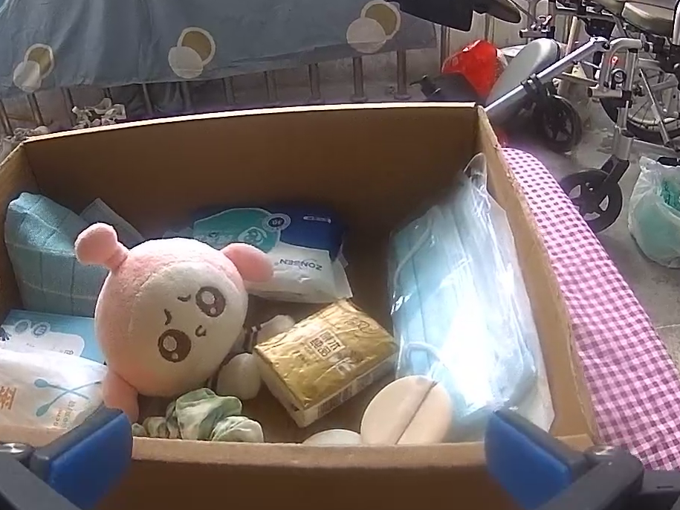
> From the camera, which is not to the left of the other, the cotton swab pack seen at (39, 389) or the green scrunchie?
The green scrunchie.
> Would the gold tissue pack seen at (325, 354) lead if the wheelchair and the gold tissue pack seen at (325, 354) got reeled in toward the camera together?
Yes.
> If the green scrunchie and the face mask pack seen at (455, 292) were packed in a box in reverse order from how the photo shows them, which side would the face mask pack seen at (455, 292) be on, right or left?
Left.
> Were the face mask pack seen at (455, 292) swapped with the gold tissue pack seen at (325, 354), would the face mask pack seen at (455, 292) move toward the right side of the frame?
No.
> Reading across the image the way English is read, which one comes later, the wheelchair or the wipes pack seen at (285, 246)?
The wheelchair.
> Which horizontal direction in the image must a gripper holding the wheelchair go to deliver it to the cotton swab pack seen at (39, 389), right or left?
Left.
